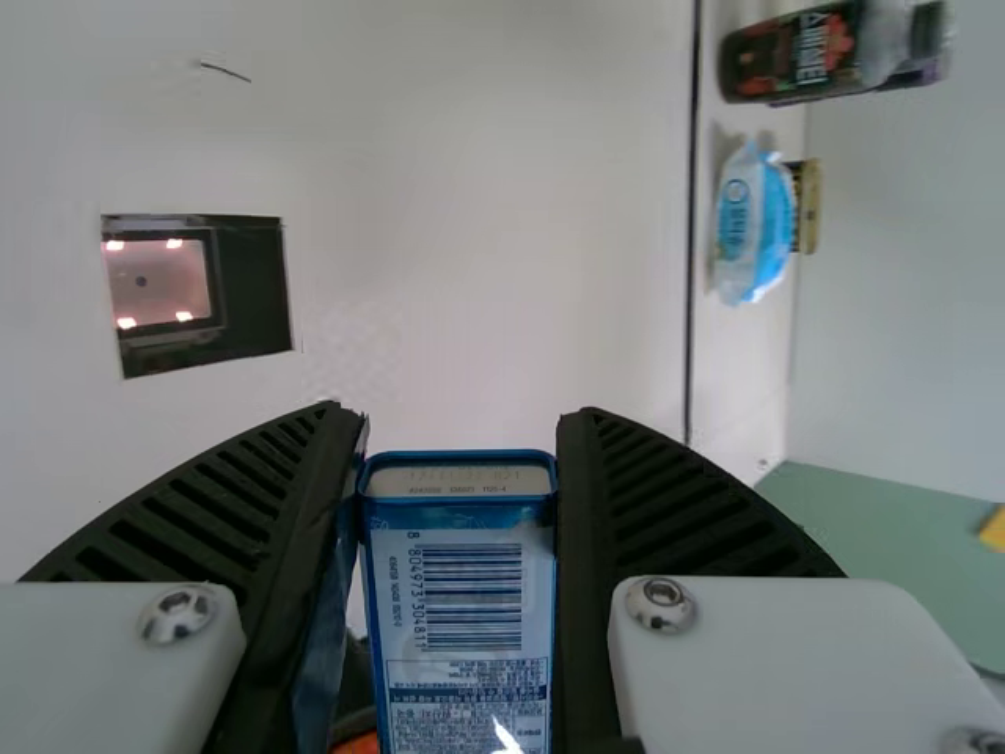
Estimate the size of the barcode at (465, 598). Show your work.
Physical size ≈ 1.8 cm
Endpoints: (425, 599), (521, 597)
Size in the image = √((521 - 425)² + (599 - 597)²) = 96 px
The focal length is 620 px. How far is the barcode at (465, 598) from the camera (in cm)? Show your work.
Distance = focal length · physical size / size in the image = 620 · 1.8 / 96 = 11.6 cm
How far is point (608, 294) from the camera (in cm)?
46.6
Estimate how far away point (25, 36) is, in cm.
19.6
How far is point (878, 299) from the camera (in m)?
0.726
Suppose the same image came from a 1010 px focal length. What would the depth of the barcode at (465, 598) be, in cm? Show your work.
Distance = focal length · physical size / size in the image = 1010 · 1.8 / 96 = 18.9 cm
